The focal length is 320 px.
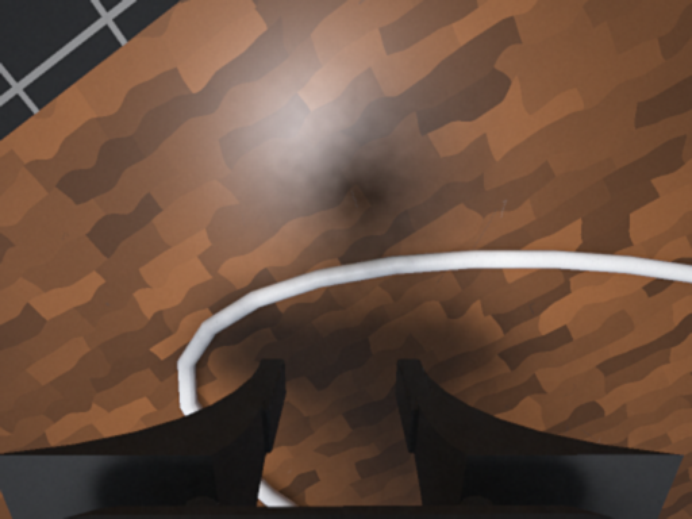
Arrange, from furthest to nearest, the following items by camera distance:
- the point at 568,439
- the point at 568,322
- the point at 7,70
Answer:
the point at 568,322 > the point at 7,70 > the point at 568,439

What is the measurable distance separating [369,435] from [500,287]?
0.086 m

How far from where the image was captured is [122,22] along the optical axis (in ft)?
0.316

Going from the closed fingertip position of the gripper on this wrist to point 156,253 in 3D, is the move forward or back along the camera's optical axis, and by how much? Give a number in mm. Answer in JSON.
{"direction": "forward", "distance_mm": 23}

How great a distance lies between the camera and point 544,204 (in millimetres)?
113

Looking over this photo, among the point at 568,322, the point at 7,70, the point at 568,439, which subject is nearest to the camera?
the point at 568,439

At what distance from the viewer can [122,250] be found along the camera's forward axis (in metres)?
0.113

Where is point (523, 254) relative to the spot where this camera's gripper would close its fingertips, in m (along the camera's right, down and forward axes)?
(0.065, -0.035, 0.022)

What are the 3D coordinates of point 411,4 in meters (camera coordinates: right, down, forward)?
(0.020, -0.076, 0.095)

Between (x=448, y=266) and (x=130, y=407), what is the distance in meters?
0.142

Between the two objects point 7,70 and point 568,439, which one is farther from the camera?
point 7,70

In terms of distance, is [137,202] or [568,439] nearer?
[568,439]

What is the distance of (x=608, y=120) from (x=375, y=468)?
166mm

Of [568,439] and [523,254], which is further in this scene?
[523,254]

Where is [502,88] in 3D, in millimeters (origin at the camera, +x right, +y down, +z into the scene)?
(50, -55, 102)

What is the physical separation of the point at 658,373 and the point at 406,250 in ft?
0.409

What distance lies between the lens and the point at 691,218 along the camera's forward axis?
0.116 meters

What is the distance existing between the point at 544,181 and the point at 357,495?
6.24 inches

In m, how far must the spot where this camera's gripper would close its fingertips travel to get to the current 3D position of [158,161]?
0.091

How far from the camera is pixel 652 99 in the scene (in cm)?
10.4

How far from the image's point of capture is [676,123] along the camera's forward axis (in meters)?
0.106

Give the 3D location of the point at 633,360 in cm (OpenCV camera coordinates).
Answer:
(12.1, 4.2, 13.3)

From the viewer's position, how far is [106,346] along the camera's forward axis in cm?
12.4

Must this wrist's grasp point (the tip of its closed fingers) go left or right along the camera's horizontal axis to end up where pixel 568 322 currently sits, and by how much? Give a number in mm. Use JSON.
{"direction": "right", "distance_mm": 91}

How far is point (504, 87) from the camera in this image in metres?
0.102

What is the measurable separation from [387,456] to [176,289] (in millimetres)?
116

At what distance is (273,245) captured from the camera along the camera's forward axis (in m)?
0.114
